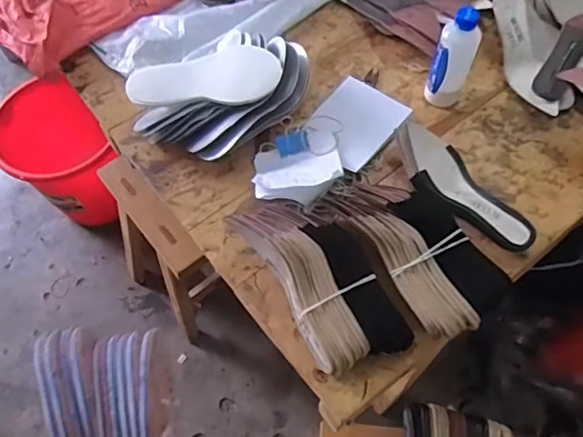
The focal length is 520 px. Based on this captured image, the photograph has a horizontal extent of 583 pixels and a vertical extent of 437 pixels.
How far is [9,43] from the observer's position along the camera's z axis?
3.336ft

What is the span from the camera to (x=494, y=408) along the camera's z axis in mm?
1284

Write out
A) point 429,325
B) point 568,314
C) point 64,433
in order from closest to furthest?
1. point 64,433
2. point 429,325
3. point 568,314

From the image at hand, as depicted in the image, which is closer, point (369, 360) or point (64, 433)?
point (64, 433)

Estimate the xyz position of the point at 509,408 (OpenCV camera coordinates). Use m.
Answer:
(0.542, 0.473, 1.314)

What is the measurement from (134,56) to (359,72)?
0.404 meters

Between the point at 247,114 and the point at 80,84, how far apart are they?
353mm

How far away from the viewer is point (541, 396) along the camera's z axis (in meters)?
1.308

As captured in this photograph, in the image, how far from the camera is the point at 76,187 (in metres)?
1.397

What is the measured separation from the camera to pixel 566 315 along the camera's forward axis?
1288 millimetres

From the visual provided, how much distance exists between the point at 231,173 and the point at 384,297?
0.324 meters

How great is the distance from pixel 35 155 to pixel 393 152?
1148 mm

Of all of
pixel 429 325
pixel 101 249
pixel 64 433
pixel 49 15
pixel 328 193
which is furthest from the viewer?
pixel 101 249

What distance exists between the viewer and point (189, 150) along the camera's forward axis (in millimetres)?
816

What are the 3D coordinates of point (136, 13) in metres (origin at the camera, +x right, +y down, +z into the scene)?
(-0.299, -0.397, 1.003)

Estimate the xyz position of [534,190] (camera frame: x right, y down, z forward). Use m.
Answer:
(0.372, -0.043, 0.808)

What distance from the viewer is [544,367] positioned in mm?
1318

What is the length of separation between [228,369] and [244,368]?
1.72 inches

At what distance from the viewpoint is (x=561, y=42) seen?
88.5 centimetres

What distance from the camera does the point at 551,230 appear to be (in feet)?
2.533

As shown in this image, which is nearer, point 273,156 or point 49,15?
point 273,156

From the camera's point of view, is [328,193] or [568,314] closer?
[328,193]

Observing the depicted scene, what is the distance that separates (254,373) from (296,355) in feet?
2.321
